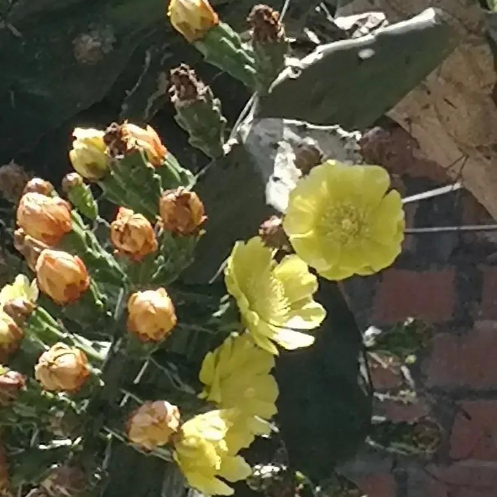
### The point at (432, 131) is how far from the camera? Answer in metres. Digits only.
1.47

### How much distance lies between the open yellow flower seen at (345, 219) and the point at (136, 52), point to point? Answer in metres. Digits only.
0.31

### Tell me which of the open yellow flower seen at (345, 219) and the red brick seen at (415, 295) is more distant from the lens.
red brick

